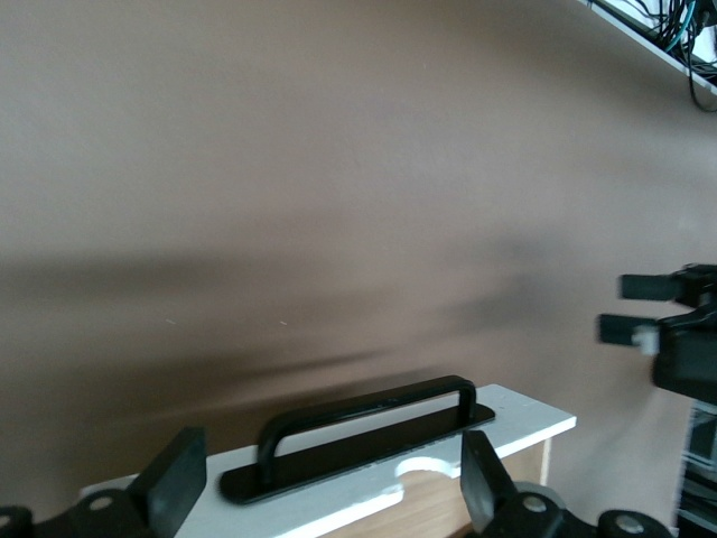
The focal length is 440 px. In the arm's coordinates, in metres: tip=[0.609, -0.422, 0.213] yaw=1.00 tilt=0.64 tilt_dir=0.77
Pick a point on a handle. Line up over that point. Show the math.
Handle: pixel (370, 433)
Going straight down, the gripper lands at: (185, 306)
Error right in the image ~ 0.083 m
Error up in the image ~ -0.077 m
Image right, in the arm's axes = (cos(yaw), sin(yaw)) = (cos(1.00), sin(1.00)) = (0.540, 0.841)
Image up, in the arm's axes = (-sin(yaw), cos(yaw)) = (-0.841, 0.540)
Move = error right * image right + error up * image up = 0.083 * (0.540, 0.841) + (-0.077) * (-0.841, 0.540) = (0.110, 0.028) m
New position = tip + move = (0.609, -0.422) + (0.110, 0.028) = (0.719, -0.394) m
Length of the move = sqrt(0.110**2 + 0.028**2) = 0.114 m
Lined up to begin with (within 0.02 m)? 0.114 >= 0.02, so no
